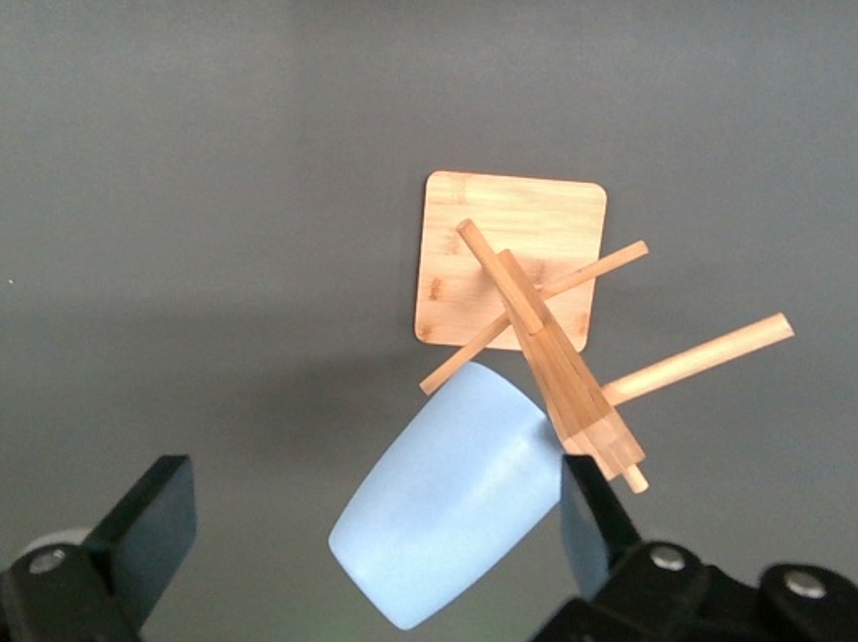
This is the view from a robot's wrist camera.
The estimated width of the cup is 2.7 in.
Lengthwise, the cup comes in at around 4.2 in.
